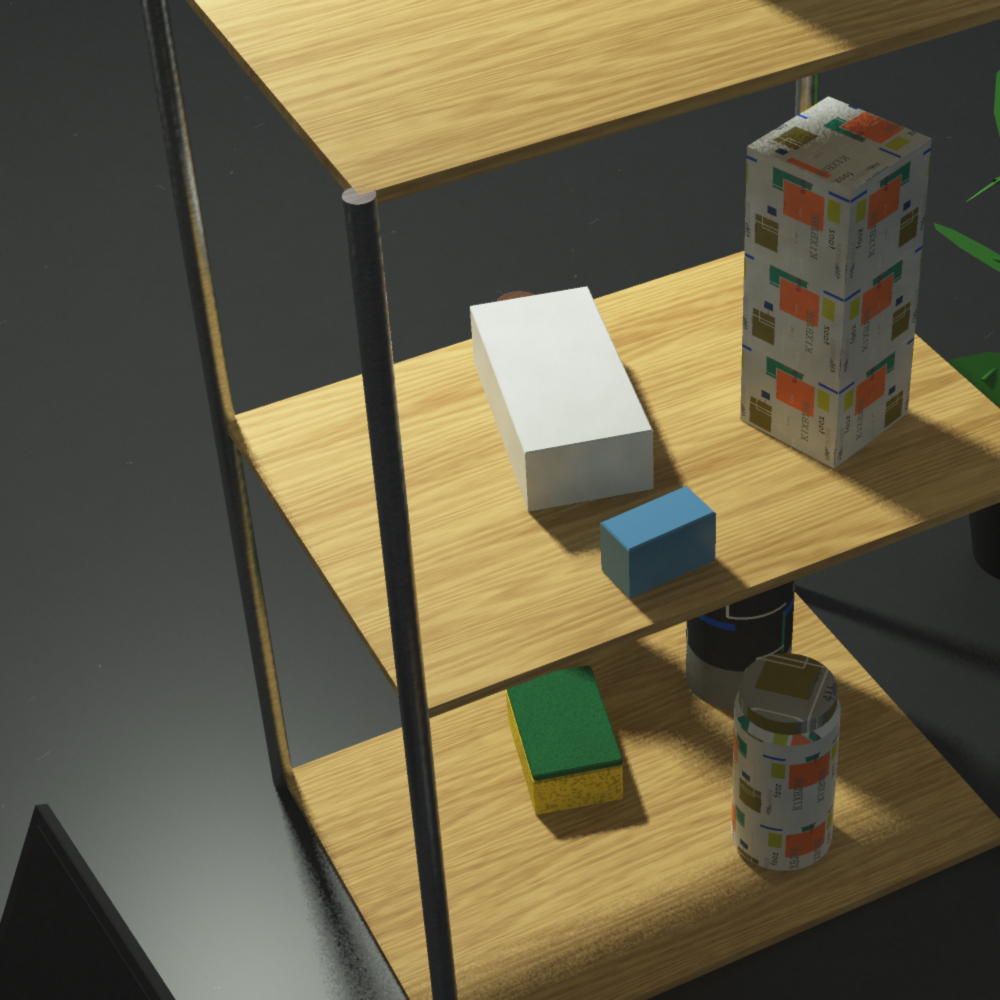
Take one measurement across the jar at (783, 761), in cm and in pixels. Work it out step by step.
Real size ≈ 6.6 cm
Opposite edges: (733, 760), (836, 763)
Size in pixels = √((836 - 733)² + (763 - 760)²) = 103 px
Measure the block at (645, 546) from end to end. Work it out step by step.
Real size ≈ 6.8 cm
Opposite edges: (601, 566), (715, 517)
Size in pixels = √((715 - 601)² + (566 - 517)²) = 124 px
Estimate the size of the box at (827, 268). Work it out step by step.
Real size ≈ 20.5 cm
Opposite edges: (812, 456), (842, 103)
Size in pixels = √((842 - 812)² + (456 - 103)²) = 354 px
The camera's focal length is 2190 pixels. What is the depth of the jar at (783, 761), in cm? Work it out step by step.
Depth = focal length × real size / size in pixels = 2190 × 6.6 / 103 = 140.3 cm
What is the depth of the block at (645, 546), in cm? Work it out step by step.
Depth = focal length × real size / size in pixels = 2190 × 6.8 / 124 = 120.1 cm
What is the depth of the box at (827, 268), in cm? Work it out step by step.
Depth = focal length × real size / size in pixels = 2190 × 20.5 / 354 = 126.8 cm
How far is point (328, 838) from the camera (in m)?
1.498
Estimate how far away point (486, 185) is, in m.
2.149
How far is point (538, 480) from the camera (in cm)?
124.9
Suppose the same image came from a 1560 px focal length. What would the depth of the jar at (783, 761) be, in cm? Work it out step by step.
Depth = focal length × real size / size in pixels = 1560 × 6.6 / 103 = 100.0 cm
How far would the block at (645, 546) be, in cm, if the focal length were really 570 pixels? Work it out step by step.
Depth = focal length × real size / size in pixels = 570 × 6.8 / 124 = 31.3 cm
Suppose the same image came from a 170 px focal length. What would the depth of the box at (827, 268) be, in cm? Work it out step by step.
Depth = focal length × real size / size in pixels = 170 × 20.5 / 354 = 9.8 cm
